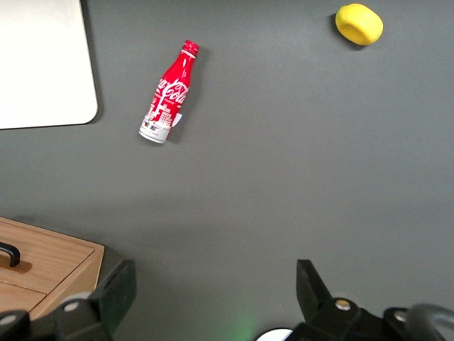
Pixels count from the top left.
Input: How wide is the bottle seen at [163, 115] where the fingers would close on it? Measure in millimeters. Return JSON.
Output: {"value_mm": 53}
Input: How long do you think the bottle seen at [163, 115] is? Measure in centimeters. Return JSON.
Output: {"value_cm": 19.2}
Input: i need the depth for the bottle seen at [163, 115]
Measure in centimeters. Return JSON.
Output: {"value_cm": 49.6}
